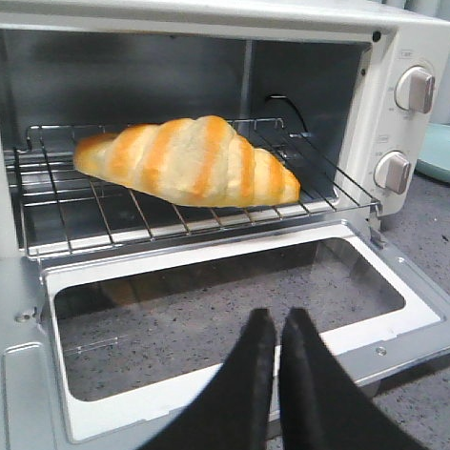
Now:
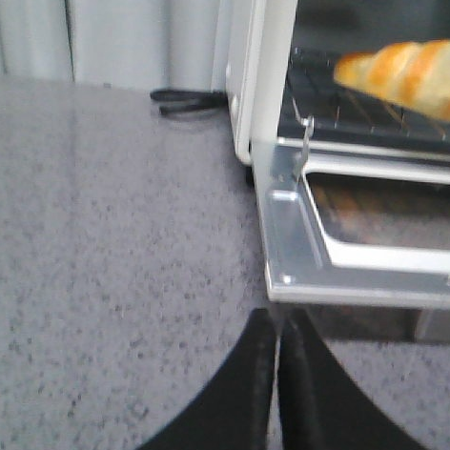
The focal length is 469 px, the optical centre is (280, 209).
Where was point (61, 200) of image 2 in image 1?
out of view
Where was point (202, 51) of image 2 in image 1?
out of view
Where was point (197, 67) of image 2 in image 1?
out of view
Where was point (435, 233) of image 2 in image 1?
[208, 307]
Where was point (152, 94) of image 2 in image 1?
out of view
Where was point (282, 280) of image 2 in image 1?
out of view
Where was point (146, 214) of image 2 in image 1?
out of view
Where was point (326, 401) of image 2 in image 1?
on the gripper
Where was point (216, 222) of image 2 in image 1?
out of view
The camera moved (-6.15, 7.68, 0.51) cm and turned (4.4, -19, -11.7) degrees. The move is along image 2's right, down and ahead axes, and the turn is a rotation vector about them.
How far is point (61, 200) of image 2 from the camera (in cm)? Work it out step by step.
Match in image 1: out of view, so can't triangulate
Depth: about 30.7 cm
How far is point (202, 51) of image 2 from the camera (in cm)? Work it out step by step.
Match in image 1: out of view, so can't triangulate
Depth: about 56.9 cm
